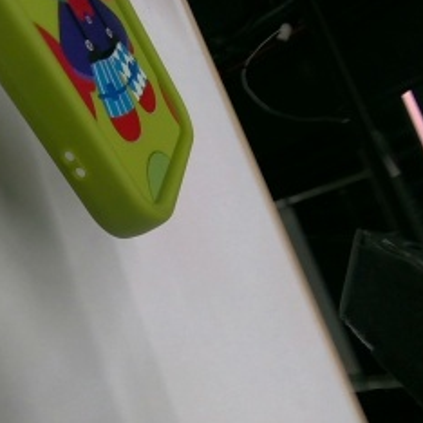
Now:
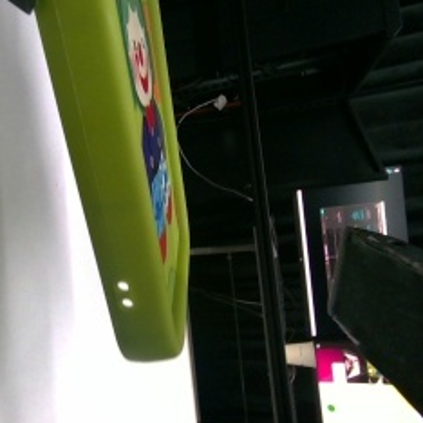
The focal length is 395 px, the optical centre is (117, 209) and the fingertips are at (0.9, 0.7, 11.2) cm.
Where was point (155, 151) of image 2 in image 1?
[100, 38]
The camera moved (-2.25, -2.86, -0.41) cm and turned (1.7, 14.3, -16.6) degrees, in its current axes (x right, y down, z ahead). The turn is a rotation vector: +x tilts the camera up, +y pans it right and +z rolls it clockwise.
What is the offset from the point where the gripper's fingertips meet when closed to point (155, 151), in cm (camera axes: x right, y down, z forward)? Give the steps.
In image 1: (100, 38)
Lens distortion: small
Corrected for the turn = (100, 38) rotated by (-1.7, -14.3, 16.6) degrees = (50, 35)
Parallax in y = 35 - 151 = -116 px
Pixels from centre = 35 - 209 = -174 px
Depth = (focal length · move down - pixels from centre · move ahead) / parallax = (395 · (-2.86) - (-174) · (-0.41)) / (-116) = (-1129.7 - 71.34) / (-116) = -1201.04 / (-116) = 10.4 cm
Right of the camera = (x - centre x) · depth / focal length = (155 - 117) · 10.4 / 395 = 1.0 cm
Down from the camera = (y - centre y) · depth / focal length = (151 - 209) · 10.4 / 395 = -1.5 cm
From the fingertips = (right, down, depth) - fingertips = (1.0, -1.5, 10.4) - (0.9, 0.7, 11.2) = (0.1, -2.2, -0.8) cm
Between the fingers? no
